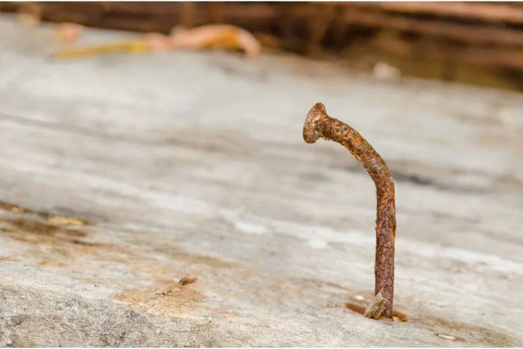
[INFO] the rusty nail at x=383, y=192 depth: 16.4 centimetres.
